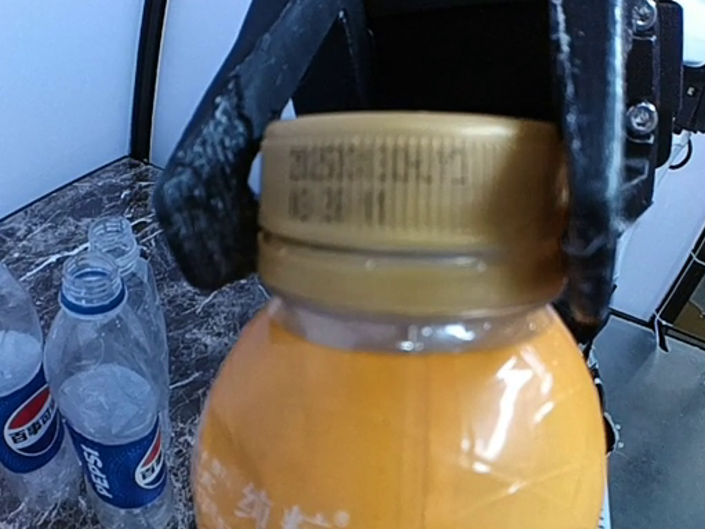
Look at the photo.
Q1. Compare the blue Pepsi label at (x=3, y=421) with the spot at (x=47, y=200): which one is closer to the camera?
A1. The blue Pepsi label at (x=3, y=421)

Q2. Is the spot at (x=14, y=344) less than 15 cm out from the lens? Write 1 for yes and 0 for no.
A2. 0

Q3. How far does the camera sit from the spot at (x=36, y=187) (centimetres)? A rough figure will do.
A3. 63 cm

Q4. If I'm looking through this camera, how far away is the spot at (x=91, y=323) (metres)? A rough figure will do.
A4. 0.18 m

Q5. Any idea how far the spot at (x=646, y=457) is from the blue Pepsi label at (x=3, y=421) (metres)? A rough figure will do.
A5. 0.62 m

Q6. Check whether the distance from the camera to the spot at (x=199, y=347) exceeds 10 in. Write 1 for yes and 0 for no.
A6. 1

